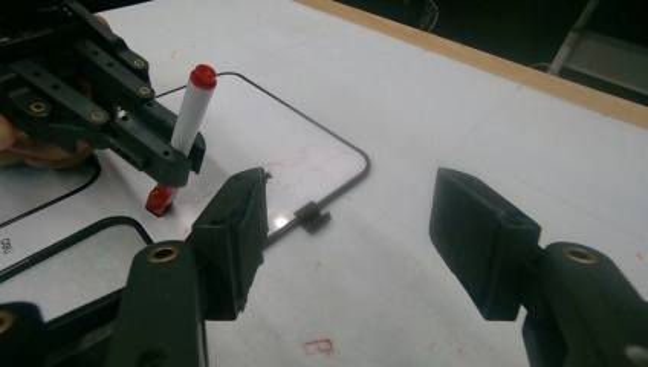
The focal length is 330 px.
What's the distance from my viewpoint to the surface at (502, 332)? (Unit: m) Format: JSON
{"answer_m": 0.172}
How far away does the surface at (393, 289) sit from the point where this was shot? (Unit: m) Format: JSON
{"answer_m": 0.187}
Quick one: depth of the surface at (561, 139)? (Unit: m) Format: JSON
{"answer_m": 0.293}
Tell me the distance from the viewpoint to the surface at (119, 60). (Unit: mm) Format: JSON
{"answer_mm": 183}
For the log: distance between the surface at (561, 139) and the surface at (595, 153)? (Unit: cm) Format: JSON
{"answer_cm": 2.7}
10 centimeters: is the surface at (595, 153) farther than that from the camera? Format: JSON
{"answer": true}
